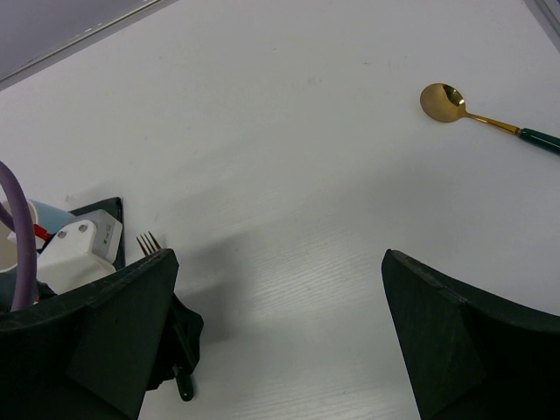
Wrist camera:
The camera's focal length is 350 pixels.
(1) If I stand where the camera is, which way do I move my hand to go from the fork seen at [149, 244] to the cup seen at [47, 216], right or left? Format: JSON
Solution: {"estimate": "left"}
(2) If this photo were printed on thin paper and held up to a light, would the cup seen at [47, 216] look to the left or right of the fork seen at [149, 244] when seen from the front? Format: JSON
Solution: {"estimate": "left"}
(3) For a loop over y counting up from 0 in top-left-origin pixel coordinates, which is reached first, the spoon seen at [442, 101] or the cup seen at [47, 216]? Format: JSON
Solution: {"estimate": "the spoon"}
